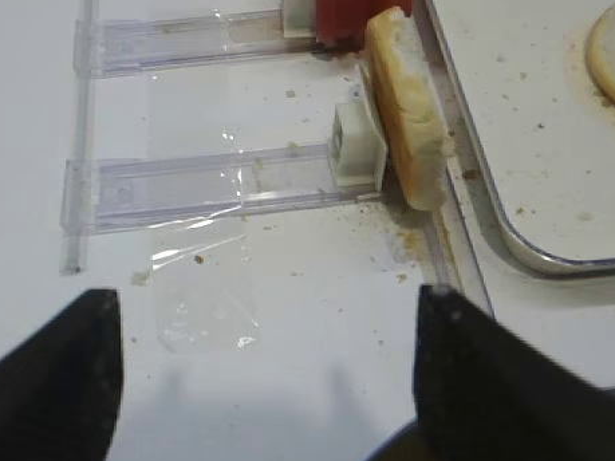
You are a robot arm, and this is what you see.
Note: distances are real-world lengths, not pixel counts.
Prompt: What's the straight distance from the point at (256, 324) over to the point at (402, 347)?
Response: 6.4 cm

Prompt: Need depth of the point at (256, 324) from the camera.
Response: 29.7 cm

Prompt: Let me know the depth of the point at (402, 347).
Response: 29.3 cm

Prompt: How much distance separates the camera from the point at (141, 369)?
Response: 28.6 cm

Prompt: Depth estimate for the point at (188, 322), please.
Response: 29.7 cm

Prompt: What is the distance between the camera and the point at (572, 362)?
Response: 29.2 cm

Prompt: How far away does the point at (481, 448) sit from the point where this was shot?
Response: 9.7 cm

